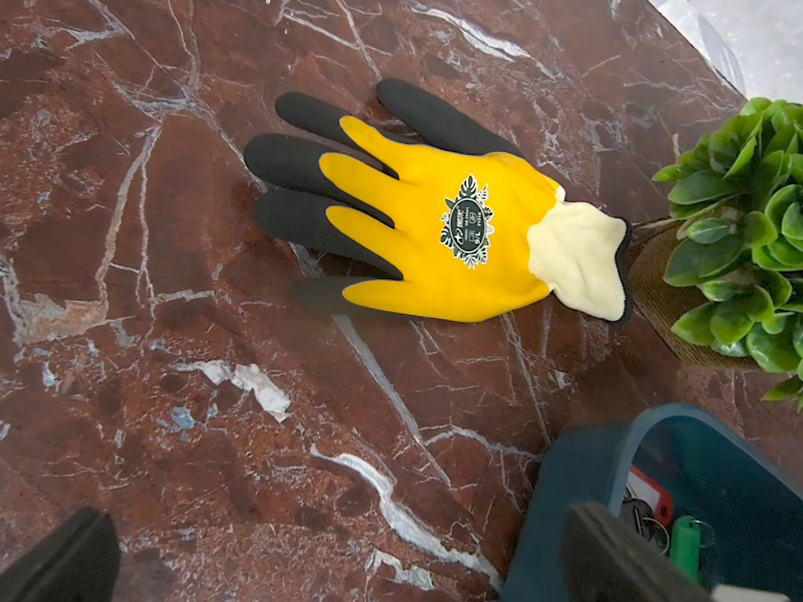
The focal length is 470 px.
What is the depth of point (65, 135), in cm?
22.0
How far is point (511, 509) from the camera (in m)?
0.250
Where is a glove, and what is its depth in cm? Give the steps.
Location: (467, 228)
Edge pixels: (435, 97), (436, 317)
Apparent size = sqrt((436 - 435)^2 + (317 - 97)^2) = 220 px
Actual size ≈ 12.4 cm
Distance = focal length * actual size / apparent size = 470 * 12.4 / 220 = 26.5 cm
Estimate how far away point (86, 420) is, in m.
0.193
